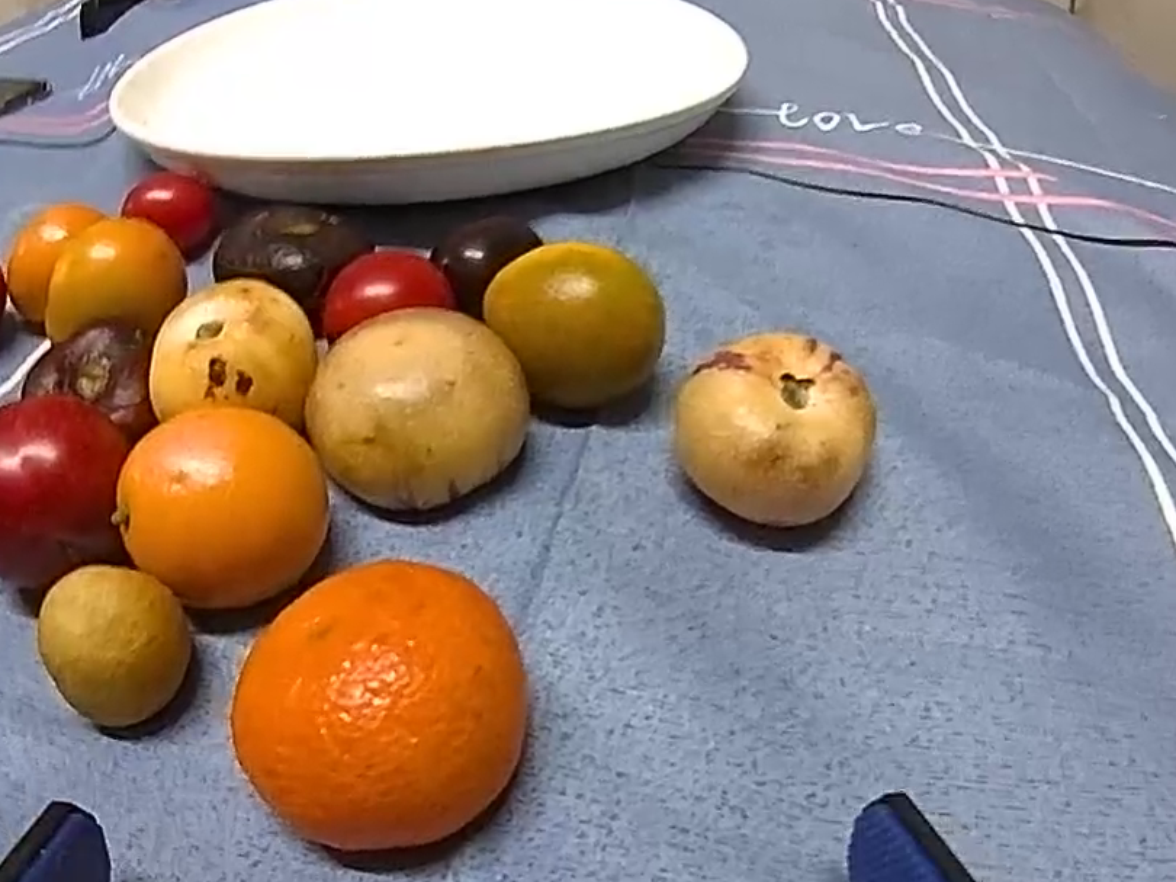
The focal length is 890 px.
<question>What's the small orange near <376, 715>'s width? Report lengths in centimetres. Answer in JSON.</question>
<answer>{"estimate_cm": 4.2}</answer>
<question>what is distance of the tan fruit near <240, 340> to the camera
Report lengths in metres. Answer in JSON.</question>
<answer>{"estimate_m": 0.172}</answer>
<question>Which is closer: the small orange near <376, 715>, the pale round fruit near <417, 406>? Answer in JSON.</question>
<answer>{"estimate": "small orange"}</answer>
